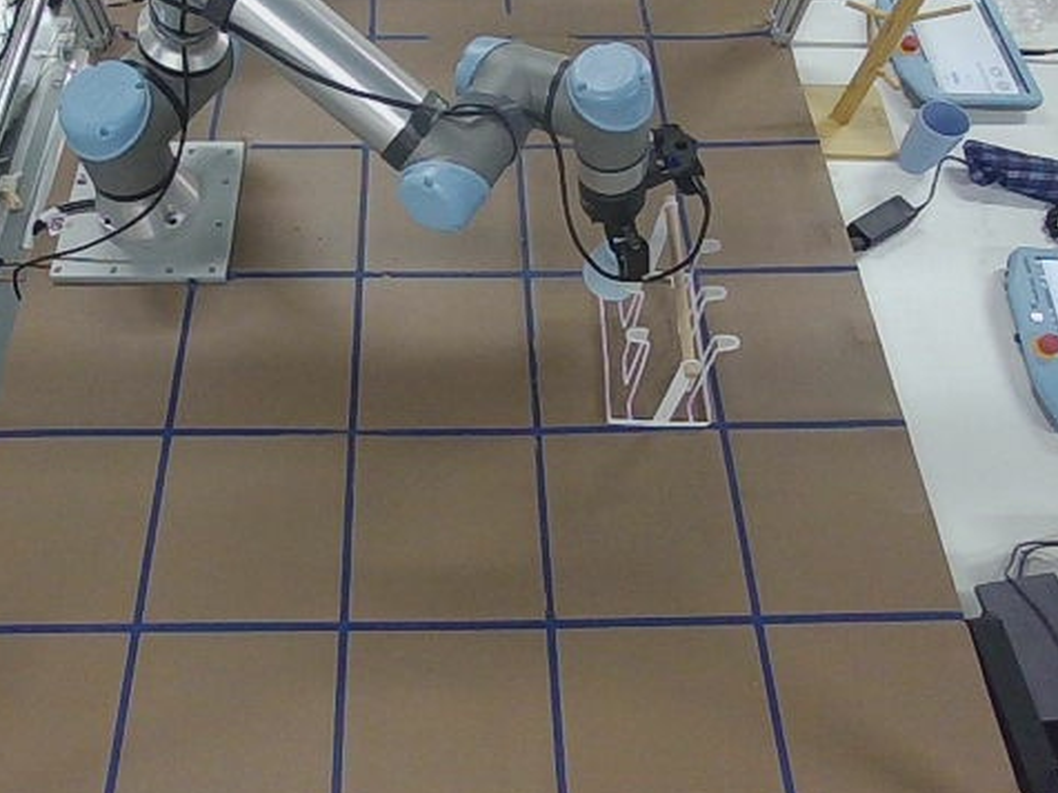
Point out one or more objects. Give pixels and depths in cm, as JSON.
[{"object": "wooden mug tree stand", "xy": [859, 118], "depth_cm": 140.1}, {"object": "blue plaid pencil case", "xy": [1001, 169], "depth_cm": 131.4}, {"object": "black power adapter", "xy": [879, 223], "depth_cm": 128.3}]
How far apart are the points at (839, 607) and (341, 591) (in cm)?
57.9
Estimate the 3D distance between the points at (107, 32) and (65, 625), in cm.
95.8
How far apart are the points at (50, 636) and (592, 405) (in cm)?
70.7
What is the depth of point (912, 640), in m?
0.933
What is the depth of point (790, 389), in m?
1.083
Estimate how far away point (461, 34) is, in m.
1.423
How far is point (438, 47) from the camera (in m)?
1.407
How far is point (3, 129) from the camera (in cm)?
221.9
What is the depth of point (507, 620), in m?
0.947
